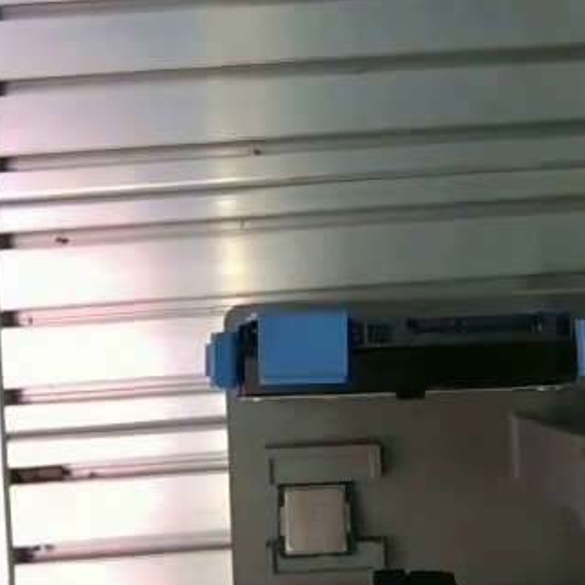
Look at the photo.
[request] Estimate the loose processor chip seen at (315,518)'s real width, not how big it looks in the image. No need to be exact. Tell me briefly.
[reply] Around 3 cm, I'd say.
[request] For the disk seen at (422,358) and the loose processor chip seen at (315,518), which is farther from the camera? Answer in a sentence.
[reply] The loose processor chip is the more distant one.
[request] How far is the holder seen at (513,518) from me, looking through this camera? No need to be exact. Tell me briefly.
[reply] Maybe 36 cm.
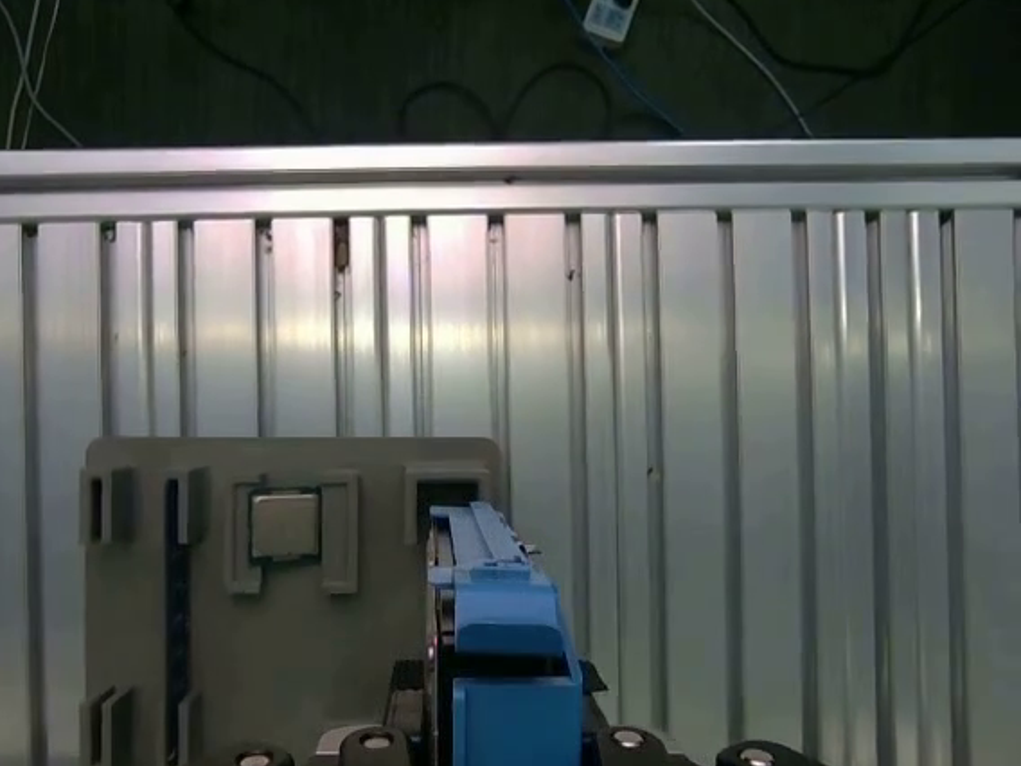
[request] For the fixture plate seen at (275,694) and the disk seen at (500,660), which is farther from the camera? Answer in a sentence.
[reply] The fixture plate is the more distant one.
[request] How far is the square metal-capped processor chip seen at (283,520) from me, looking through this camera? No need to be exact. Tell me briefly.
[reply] Maybe 35 cm.
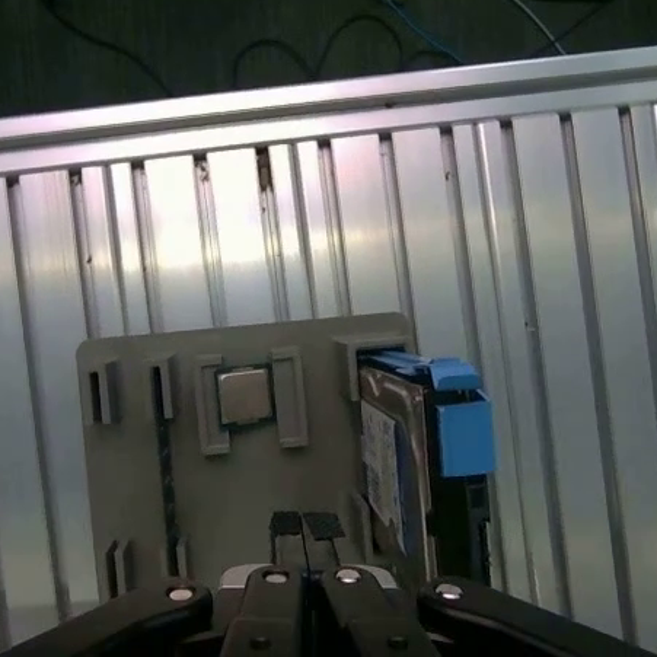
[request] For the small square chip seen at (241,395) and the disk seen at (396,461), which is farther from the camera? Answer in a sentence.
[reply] The small square chip is the more distant one.
